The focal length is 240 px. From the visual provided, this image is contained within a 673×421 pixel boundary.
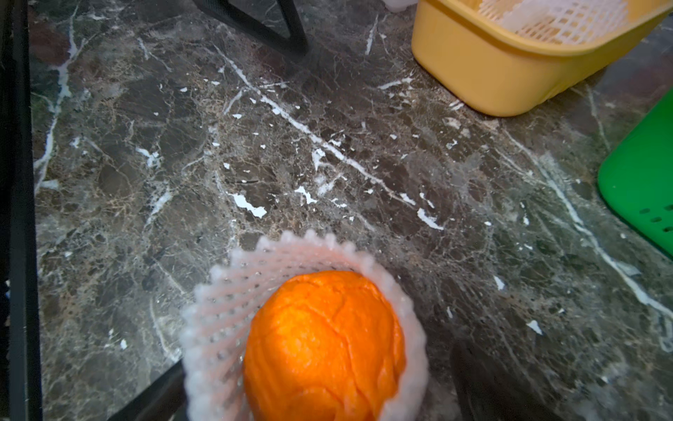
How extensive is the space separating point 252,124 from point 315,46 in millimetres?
128

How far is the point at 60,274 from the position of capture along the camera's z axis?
6.14 inches

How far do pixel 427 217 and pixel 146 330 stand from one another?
196 mm

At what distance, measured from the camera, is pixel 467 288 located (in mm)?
153

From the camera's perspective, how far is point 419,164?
0.198 m

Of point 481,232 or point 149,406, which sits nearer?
point 149,406

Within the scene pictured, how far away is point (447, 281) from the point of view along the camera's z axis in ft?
0.509

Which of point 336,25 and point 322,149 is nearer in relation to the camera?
point 322,149

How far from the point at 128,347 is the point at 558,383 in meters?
0.246

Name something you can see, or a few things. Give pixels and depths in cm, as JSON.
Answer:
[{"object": "orange", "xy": [323, 347], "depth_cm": 7.9}]

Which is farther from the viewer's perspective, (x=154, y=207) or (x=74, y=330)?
(x=154, y=207)

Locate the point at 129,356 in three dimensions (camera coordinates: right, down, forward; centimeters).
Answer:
(-11.8, 7.5, 13.5)

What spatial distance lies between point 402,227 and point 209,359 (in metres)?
0.136

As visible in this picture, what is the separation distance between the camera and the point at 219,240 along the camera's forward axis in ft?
0.547

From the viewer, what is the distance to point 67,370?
132 mm

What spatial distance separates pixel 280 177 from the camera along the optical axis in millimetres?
191

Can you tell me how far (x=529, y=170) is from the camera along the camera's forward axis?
195 mm

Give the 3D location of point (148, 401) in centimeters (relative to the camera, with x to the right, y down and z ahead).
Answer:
(-5.0, 4.6, 6.3)
